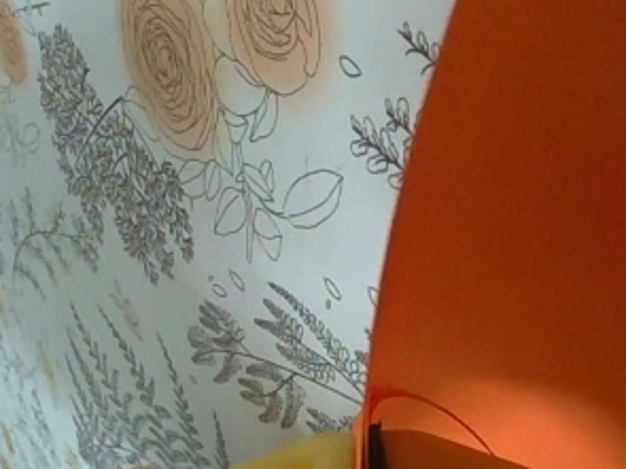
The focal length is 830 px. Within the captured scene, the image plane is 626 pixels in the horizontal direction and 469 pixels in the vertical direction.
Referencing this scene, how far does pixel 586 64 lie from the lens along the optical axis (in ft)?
0.257

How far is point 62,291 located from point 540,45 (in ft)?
0.761

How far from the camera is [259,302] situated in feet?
0.538

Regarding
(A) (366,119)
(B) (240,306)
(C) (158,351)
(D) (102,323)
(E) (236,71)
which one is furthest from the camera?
(D) (102,323)

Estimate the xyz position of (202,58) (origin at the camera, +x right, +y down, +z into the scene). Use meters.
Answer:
(-0.020, -0.032, 0.150)

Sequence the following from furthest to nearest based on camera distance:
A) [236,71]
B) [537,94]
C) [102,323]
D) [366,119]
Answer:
[102,323] → [236,71] → [366,119] → [537,94]

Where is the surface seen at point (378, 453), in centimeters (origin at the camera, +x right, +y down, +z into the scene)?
(0.7, 2.2, 8.8)

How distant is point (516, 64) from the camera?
84 millimetres

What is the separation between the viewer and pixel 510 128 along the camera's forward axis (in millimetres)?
87

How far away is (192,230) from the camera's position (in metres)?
0.180

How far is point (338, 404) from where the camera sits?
0.498 ft

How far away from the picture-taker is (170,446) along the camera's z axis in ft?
0.794

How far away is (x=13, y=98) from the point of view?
0.260 metres

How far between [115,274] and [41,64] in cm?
6.1

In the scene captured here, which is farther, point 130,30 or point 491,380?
point 130,30

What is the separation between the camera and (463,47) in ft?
0.287

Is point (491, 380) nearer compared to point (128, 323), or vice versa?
point (491, 380)

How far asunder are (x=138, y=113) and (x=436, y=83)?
0.105m

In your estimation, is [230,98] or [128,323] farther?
[128,323]

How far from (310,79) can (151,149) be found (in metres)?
0.069

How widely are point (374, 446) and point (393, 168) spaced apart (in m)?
0.042

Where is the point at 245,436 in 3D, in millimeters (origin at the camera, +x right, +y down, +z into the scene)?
(-15, 45, 192)

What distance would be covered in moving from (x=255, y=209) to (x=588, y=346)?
7.7 cm
